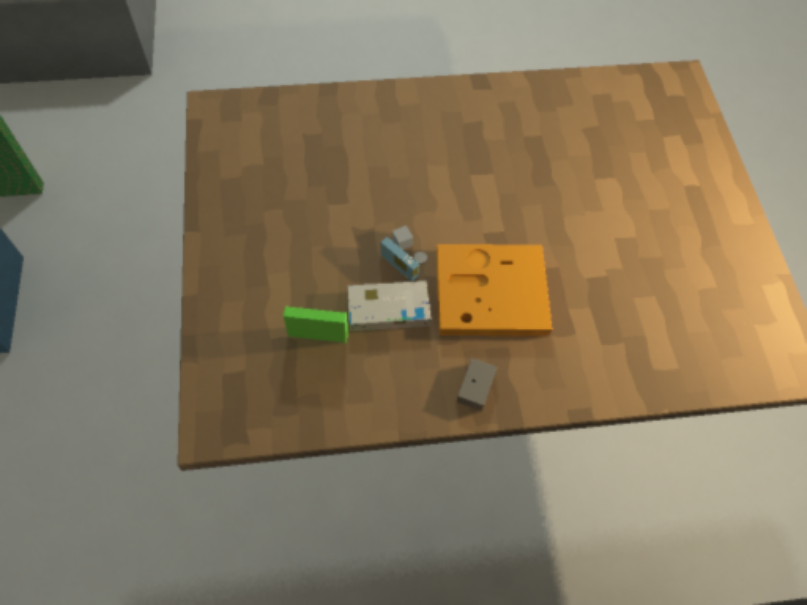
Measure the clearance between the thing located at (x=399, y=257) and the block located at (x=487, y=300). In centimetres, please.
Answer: 3.0
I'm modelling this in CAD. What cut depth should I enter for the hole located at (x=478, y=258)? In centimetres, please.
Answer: 0.4
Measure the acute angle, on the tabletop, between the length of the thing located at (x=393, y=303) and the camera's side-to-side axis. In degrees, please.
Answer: 5
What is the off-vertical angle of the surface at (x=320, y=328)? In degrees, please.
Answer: 1
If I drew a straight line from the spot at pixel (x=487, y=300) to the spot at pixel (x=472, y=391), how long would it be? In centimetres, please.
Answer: 15.4
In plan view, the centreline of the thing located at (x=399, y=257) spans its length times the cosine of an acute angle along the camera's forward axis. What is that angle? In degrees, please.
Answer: 50
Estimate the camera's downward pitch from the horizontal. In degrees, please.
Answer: 62
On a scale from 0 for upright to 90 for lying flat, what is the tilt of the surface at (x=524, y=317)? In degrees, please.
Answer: 90
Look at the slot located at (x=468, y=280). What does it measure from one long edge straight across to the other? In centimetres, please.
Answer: 2.2
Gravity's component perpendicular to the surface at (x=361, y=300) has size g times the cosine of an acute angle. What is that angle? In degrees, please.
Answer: 0
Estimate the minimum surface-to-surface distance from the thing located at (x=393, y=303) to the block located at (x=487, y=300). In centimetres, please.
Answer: 1.4
